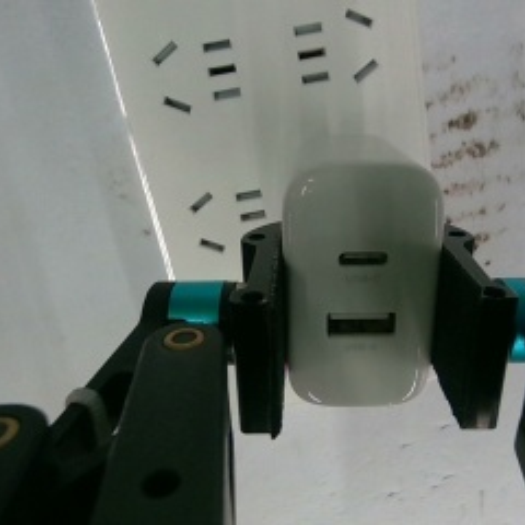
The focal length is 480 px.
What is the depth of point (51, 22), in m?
0.15
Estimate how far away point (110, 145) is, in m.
0.16
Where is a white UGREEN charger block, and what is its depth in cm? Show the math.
Pixel: (362, 202)
Opposite edges: (287, 271), (436, 271)
Size in pixels = 436 − 287 = 149 px
Physical size ≈ 3.0 cm
Distance = focal length × physical size ÷ size in pixels = 480 × 3.0 ÷ 149 = 9.7 cm
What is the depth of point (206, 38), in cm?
12.8
